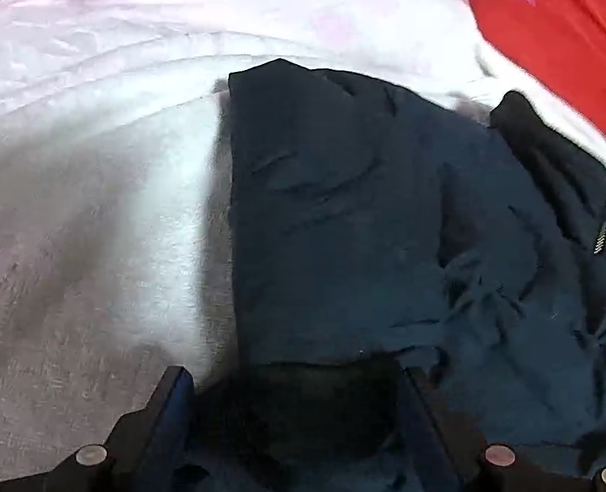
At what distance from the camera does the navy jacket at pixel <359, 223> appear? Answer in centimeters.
14.2

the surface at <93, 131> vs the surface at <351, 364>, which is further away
surface at <93, 131>

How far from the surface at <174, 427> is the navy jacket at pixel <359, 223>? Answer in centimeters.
8.9

